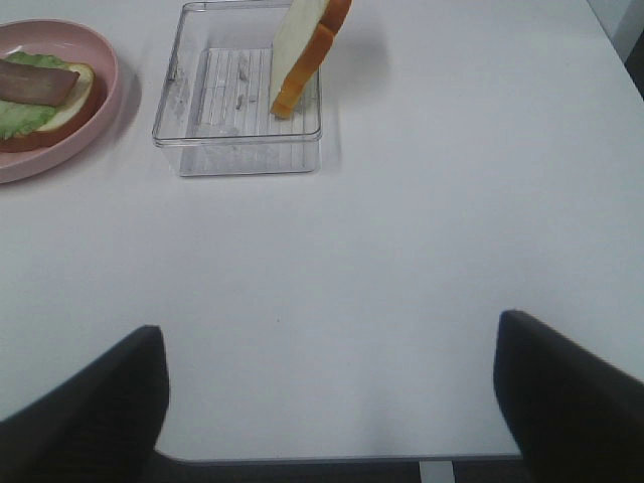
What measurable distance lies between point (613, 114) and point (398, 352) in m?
0.308

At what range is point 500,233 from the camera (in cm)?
39.1

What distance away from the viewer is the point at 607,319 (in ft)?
1.146

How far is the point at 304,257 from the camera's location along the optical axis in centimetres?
38.4

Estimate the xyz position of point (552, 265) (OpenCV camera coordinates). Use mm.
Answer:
(171, 31, 374)

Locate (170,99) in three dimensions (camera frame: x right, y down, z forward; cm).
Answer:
(-12.9, -10.6, 43.0)

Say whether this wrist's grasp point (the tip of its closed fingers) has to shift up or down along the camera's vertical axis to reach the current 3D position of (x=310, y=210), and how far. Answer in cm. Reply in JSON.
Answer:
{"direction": "up", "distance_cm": 4.2}

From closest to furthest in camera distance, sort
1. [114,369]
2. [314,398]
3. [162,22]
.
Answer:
[114,369] < [314,398] < [162,22]

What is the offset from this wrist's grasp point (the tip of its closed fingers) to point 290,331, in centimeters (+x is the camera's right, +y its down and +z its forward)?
(-2.2, 4.4, 22.9)

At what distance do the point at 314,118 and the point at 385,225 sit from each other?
0.131m

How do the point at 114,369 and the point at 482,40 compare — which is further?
the point at 482,40

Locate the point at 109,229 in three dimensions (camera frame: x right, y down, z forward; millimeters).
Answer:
(-169, 5, 404)

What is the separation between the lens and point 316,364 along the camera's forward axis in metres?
0.336

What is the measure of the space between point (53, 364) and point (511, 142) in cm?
39.8

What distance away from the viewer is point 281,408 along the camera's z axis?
0.321 meters

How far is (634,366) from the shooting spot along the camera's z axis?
331 millimetres

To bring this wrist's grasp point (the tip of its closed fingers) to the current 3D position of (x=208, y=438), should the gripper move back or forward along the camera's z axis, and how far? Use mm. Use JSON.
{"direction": "forward", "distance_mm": 192}

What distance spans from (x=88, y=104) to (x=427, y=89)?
0.314m

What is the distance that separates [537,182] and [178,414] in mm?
325

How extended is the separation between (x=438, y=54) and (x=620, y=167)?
202 millimetres

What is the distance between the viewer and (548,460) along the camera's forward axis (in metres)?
0.098

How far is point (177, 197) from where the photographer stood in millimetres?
420

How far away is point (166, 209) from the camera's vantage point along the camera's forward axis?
0.413m

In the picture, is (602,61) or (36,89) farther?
(602,61)

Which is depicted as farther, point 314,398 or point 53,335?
point 53,335

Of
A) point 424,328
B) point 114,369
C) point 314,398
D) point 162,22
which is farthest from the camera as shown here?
point 162,22

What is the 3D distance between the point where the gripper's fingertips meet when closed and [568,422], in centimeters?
5.3
